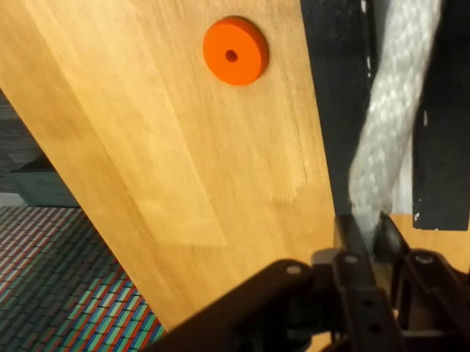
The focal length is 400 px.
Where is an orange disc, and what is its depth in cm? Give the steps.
Location: (236, 51)
Edge pixels: (211, 26), (260, 75)
Apparent size = √((260 - 211)² + (75 - 26)²) = 69 px
Real size ≈ 3.6 cm
Depth = focal length · real size / apparent size = 400 · 3.6 / 69 = 20.9 cm
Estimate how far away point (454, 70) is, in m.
0.153
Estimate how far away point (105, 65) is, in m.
0.267
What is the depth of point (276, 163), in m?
0.285
